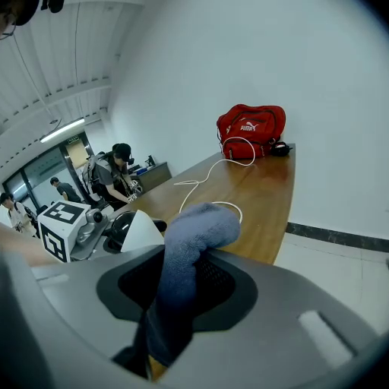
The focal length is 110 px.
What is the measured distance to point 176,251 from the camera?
0.268ft

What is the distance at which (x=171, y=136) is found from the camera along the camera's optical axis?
131.2 cm

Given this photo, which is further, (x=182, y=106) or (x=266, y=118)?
(x=182, y=106)

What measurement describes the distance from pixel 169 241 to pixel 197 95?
1169 mm

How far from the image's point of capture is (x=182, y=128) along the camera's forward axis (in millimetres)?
1140

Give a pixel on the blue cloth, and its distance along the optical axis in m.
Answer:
[191, 250], 0.083 m

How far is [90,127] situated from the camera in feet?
8.40

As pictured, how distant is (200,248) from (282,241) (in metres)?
0.15

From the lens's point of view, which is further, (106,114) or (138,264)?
(106,114)

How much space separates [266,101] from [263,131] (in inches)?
12.34

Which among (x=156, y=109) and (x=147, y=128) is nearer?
(x=156, y=109)

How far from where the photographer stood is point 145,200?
19.75 inches

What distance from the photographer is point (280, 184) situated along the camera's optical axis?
0.28 meters

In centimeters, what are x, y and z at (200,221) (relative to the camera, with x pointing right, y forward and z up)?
(0.6, 9.5, -2.2)

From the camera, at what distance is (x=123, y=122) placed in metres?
2.00

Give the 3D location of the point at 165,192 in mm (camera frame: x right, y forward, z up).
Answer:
(-132, 508, 9)

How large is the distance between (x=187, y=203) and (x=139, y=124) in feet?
6.57

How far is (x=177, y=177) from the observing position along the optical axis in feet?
2.20
